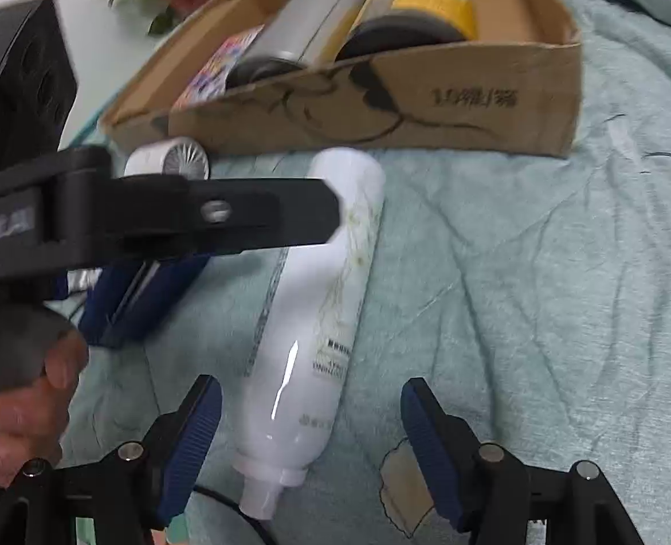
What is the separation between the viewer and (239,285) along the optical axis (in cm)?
21.8

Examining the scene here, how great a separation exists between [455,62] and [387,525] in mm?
217

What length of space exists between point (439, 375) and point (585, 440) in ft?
0.257

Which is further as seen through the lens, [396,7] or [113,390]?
[113,390]

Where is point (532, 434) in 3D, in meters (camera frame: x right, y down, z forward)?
(0.088, 0.070, 0.126)

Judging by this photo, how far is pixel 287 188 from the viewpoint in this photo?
9.2 centimetres

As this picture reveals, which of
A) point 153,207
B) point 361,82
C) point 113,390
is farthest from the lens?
point 113,390

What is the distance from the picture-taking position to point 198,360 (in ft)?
0.656

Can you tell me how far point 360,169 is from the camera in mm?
176

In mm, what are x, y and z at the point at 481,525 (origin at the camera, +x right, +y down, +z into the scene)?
(29, 48, 51)

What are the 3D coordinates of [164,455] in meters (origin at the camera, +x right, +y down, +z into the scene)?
(-0.040, 0.044, 0.068)

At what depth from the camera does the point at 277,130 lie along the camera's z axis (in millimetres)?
224

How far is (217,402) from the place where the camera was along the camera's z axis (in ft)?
0.341

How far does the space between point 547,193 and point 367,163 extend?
0.316 ft

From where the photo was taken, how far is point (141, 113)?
0.283 metres

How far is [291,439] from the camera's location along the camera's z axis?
13.4cm

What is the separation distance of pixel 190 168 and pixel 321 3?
16.1 cm

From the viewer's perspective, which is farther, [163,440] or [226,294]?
[226,294]

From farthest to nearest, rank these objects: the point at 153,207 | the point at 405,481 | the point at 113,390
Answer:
the point at 113,390, the point at 405,481, the point at 153,207

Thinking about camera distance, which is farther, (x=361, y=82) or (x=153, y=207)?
(x=361, y=82)

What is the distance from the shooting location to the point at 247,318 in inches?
7.99

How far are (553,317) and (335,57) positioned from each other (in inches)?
7.21

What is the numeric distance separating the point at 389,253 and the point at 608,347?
12.3cm
